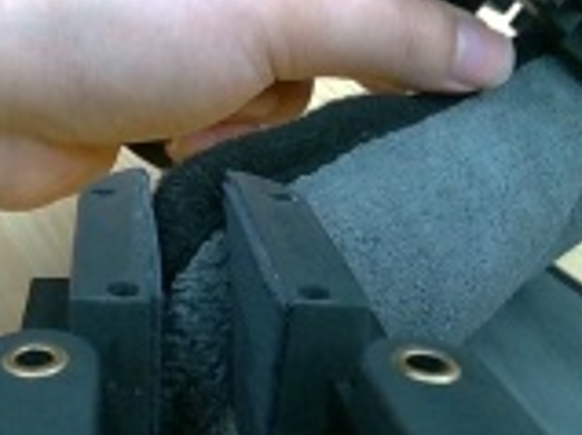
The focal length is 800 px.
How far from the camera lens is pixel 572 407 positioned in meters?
0.256

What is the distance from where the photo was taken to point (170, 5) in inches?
6.24

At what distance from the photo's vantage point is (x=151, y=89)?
0.540 ft

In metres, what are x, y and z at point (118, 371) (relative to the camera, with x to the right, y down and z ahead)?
(-0.017, 0.015, 0.078)

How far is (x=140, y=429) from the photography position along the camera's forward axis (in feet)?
0.259

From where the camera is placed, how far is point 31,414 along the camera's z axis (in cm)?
6.1

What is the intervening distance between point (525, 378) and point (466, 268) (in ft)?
0.350

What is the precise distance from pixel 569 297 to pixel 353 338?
227mm

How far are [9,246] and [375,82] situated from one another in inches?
5.15

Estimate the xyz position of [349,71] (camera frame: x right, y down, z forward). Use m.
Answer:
(0.013, -0.034, 0.191)

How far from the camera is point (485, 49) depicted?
200 millimetres

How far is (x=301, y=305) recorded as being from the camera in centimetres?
7.9

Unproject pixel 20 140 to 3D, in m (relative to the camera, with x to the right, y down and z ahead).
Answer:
(-0.059, -0.017, 0.167)

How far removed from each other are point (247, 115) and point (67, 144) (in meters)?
0.050

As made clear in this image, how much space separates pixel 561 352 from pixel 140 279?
21.7 centimetres

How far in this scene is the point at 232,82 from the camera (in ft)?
0.566

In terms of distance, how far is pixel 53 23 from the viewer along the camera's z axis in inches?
5.90
